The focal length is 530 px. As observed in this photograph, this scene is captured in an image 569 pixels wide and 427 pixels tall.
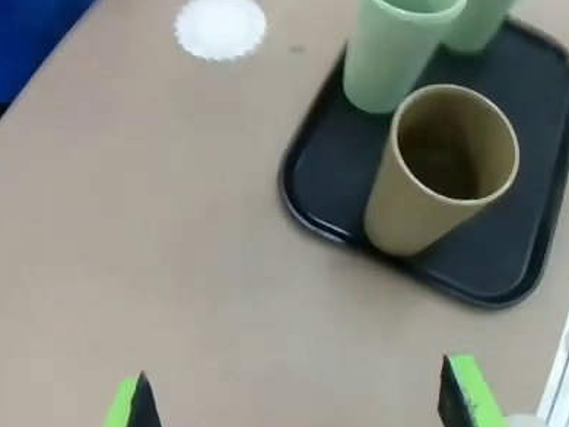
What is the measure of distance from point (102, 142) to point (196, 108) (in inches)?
3.82

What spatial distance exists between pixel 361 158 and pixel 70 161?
278 mm

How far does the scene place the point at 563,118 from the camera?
1.714 feet

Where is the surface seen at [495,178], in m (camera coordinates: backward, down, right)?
(-0.348, -0.024, 0.146)

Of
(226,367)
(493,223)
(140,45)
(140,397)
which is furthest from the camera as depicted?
(140,45)

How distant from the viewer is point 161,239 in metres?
0.459

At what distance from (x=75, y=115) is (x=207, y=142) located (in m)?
0.142

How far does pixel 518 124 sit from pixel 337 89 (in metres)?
0.197

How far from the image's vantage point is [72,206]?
1.525 feet

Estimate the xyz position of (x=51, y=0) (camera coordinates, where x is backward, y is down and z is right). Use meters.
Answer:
(-0.626, -0.283, -0.316)

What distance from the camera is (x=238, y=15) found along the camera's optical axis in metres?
0.548

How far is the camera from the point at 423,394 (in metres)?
0.421

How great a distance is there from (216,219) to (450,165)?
20.6cm

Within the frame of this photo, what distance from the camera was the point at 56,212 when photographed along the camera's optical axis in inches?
18.22

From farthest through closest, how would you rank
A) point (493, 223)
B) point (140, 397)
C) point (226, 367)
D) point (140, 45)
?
1. point (140, 45)
2. point (493, 223)
3. point (226, 367)
4. point (140, 397)

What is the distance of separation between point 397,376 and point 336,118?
0.247 m

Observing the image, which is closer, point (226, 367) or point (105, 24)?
point (226, 367)

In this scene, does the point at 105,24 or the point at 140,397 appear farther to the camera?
the point at 105,24

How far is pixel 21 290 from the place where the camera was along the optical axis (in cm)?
43.5

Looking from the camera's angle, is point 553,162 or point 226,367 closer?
point 226,367

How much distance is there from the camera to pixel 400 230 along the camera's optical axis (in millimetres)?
393

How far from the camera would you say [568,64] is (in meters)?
0.545

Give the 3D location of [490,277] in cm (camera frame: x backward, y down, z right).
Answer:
(-45.6, 5.9, 18.7)
